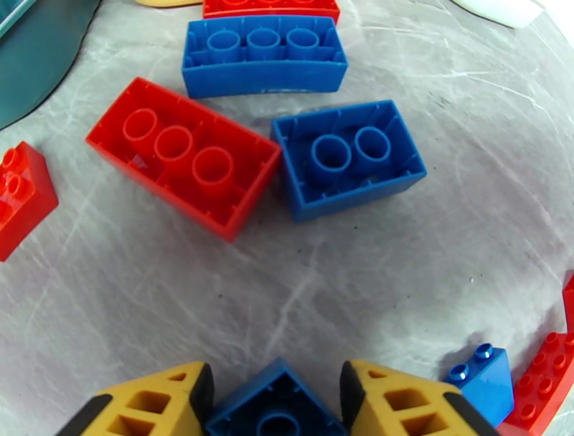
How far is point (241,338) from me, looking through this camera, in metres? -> Approximately 0.100 metres
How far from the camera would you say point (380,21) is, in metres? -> Approximately 0.142 metres
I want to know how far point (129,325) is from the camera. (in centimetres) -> Approximately 9.7 centimetres
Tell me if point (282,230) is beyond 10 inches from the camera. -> No
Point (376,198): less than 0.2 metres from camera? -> Yes
